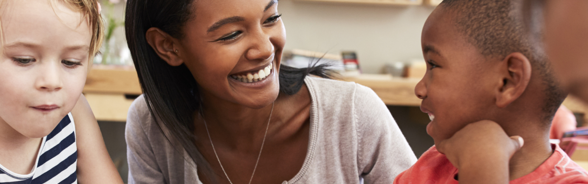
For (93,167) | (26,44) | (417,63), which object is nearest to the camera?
(26,44)

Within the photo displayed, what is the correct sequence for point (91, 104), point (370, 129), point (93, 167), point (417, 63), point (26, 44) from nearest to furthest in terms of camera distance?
point (26, 44) < point (93, 167) < point (370, 129) < point (91, 104) < point (417, 63)

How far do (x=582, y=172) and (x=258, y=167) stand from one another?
0.73m

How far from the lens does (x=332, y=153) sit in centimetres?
119

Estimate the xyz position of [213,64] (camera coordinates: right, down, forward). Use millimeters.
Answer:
(-160, -55, 999)

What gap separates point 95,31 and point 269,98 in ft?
1.32

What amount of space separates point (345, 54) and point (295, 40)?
1.21ft

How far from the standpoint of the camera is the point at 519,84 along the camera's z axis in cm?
68

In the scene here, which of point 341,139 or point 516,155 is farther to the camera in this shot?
point 341,139

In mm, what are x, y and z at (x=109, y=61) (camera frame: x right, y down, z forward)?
(-1133, -188, 3019)

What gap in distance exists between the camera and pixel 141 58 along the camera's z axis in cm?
111

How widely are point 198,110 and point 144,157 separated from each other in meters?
0.18

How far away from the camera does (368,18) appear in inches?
135

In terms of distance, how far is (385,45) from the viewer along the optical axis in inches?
137

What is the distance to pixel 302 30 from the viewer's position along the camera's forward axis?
340 cm

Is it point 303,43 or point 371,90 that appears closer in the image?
point 371,90

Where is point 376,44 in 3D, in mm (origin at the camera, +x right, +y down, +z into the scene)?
(552, -318, 3469)

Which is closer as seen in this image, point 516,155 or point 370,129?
point 516,155

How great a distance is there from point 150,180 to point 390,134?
604mm

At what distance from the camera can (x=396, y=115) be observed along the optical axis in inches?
136

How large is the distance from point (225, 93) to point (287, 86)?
0.80 feet

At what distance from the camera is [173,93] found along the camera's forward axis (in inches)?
46.7

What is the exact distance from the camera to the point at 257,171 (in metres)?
1.24
